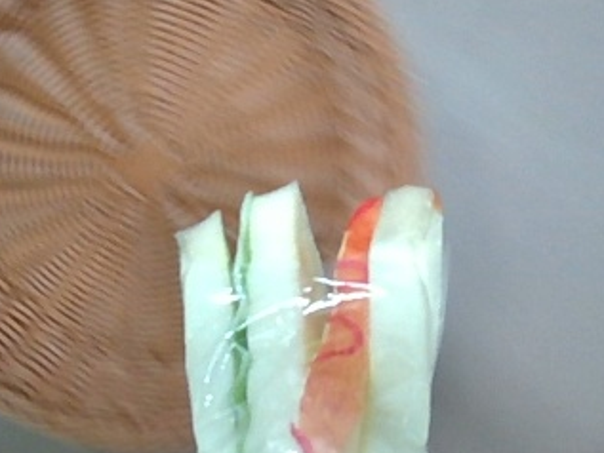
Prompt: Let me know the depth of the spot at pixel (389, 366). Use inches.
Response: 5 in

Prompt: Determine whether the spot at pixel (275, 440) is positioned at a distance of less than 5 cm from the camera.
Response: No

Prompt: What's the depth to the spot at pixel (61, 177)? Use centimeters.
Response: 43 cm

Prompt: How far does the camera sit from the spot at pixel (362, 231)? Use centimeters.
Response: 14 cm

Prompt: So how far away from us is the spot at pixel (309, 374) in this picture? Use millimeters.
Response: 127 mm

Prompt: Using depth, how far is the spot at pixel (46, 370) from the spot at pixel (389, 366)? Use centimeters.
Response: 33 cm

